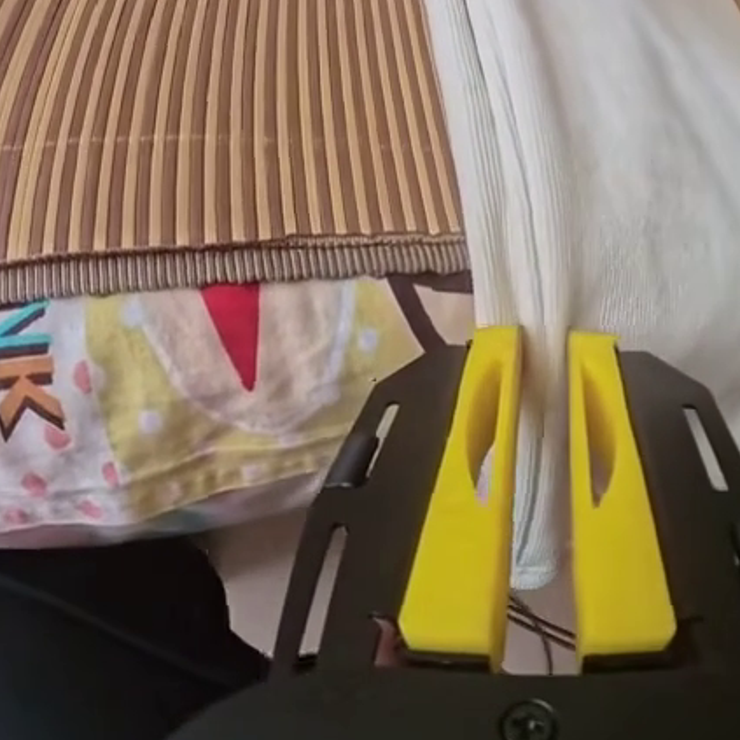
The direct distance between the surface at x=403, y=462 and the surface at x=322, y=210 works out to 10 cm.
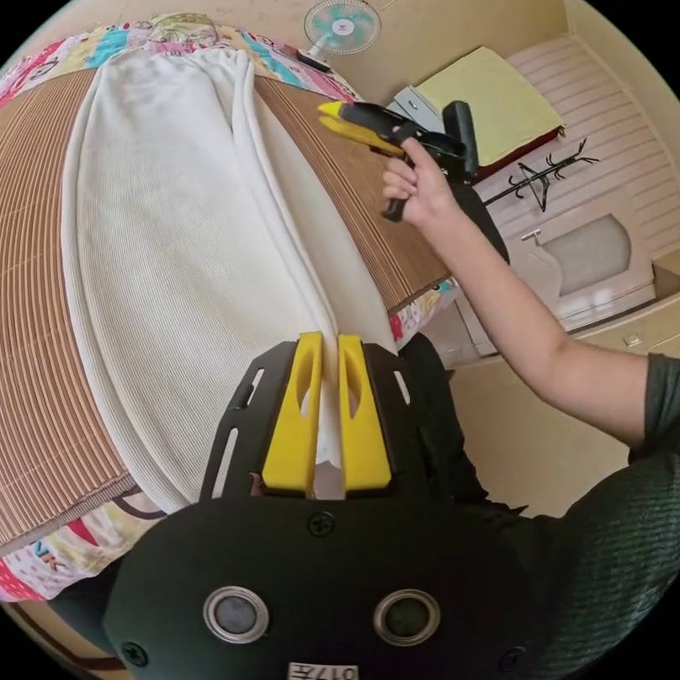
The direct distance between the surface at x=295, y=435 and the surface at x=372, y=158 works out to 76 cm.
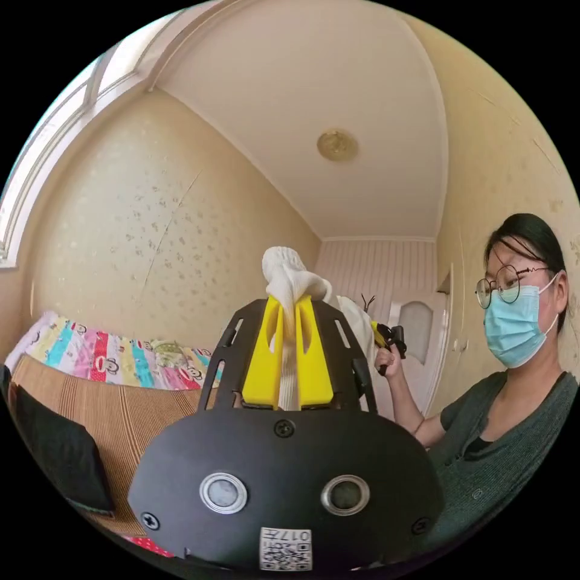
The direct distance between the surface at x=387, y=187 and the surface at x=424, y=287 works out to 154 cm.
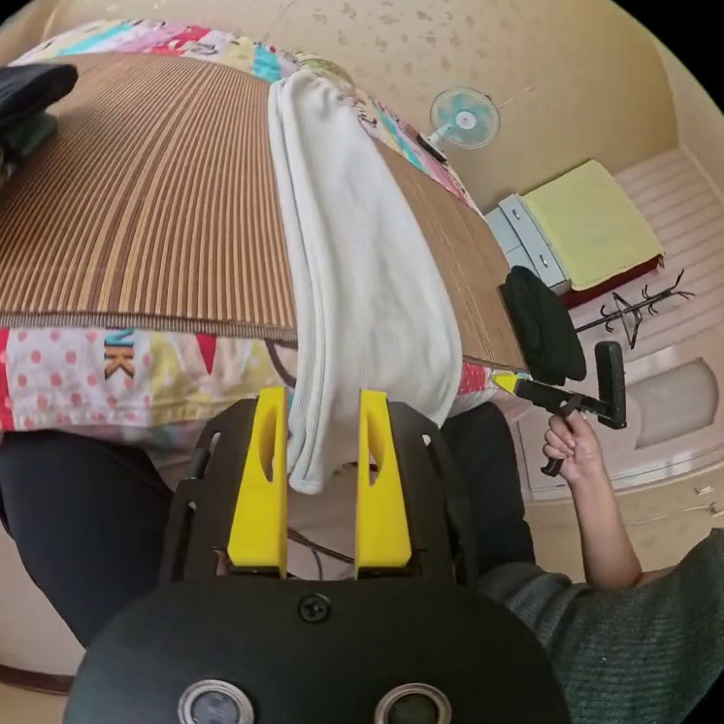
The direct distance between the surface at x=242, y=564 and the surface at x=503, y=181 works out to 243 cm.
